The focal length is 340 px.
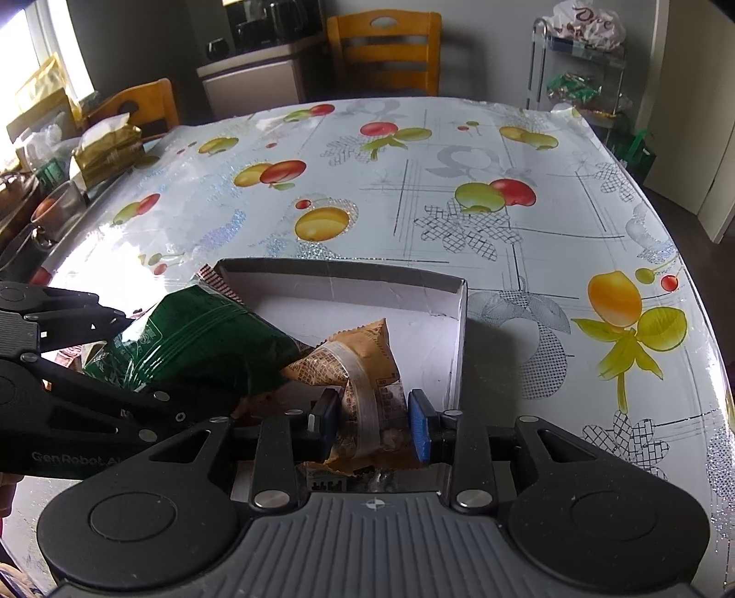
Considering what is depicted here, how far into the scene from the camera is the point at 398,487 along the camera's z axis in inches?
6.23

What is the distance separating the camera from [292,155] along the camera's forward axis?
429 millimetres

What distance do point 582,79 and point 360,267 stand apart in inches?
51.64

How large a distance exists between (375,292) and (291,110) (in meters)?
0.500

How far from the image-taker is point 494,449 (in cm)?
8.3

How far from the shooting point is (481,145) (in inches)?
15.81

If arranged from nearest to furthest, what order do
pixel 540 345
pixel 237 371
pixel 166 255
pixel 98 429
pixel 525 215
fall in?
pixel 98 429 → pixel 237 371 → pixel 540 345 → pixel 525 215 → pixel 166 255

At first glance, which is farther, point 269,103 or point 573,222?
point 269,103

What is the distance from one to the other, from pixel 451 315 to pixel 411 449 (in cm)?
12.6

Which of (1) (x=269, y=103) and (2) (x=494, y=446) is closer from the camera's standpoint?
(2) (x=494, y=446)

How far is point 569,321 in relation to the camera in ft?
0.762

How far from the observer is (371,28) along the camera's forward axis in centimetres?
95.1

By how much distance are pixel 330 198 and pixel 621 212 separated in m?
0.319

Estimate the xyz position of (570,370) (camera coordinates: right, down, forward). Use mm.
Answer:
(136, 38, 209)

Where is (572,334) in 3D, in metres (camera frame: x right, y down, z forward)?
(0.147, 0.014, 0.225)

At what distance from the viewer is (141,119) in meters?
0.611

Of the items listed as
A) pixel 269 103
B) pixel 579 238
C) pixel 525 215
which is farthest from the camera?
pixel 269 103

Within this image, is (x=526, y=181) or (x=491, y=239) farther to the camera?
(x=526, y=181)

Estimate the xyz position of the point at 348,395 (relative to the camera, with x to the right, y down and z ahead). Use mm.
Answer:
(-10, 31, 131)

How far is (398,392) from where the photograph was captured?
0.450ft

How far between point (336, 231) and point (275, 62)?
3.283 feet

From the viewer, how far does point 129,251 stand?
351 millimetres

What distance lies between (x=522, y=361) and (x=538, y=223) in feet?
0.515
